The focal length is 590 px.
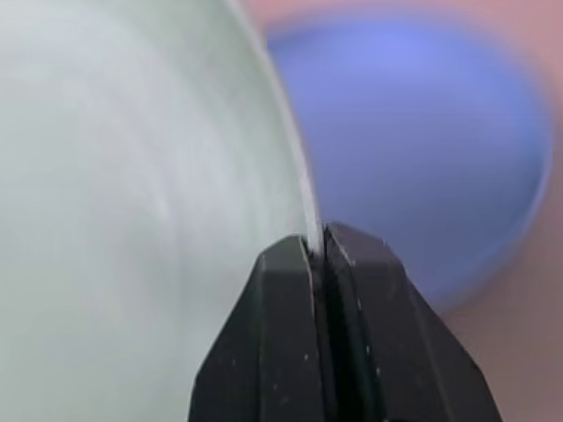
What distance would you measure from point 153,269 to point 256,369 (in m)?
0.061

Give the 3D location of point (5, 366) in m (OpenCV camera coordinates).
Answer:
(-0.065, 0.036, 0.134)

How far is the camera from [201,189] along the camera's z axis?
11.9 centimetres

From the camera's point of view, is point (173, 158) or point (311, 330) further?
point (173, 158)

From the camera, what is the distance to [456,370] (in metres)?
0.067

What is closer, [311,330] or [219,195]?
[311,330]

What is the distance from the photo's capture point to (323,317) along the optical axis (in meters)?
0.079

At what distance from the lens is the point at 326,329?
0.253 ft

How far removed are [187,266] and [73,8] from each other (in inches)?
2.56

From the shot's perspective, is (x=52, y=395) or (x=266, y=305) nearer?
(x=266, y=305)

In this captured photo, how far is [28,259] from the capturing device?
133mm

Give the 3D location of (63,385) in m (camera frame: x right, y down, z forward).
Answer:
(-0.048, 0.039, 0.128)

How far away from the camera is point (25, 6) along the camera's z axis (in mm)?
136

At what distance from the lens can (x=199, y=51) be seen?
0.389ft

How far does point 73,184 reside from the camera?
13.1 cm

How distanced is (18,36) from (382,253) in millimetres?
106

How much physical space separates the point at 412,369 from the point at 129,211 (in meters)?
0.079

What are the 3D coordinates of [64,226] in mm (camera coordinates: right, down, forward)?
(-49, 4, 131)

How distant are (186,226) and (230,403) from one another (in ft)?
0.201

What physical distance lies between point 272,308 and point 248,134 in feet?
0.161

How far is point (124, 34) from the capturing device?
12.6 cm
